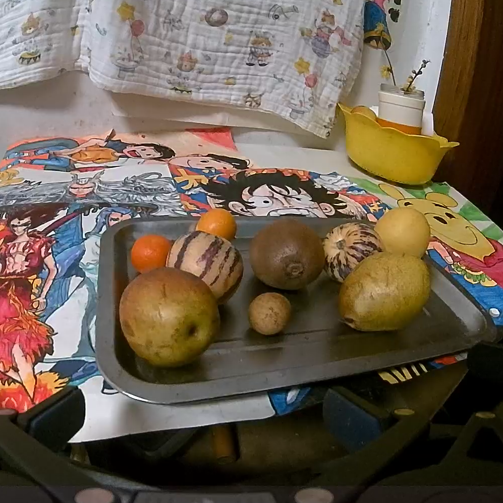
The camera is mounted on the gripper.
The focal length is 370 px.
To get the kiwi sliding toward the brown pear, which side of it do I hit, right or left, camera view? right
Would the yellow lemon take up less of the picture if it were relocated to the brown pear's position? no
To wedge a folded napkin into the gap between the kiwi and the brown pear, which side of the brown pear should it go against, from the camera's view: right or left? right
Rotating the picture 90 degrees counterclockwise, which would sit farther left, the yellow lemon or the brown pear? the yellow lemon
To drag a cursor across this photo from the small brown nut-like fruit located at column 269, row 313 to the yellow lemon, which way would you move the mouse, right or left? right
Approaching the small brown nut-like fruit located at column 269, row 313 to sweep it over to the yellow lemon: come at it from the left or right, in camera terms? left
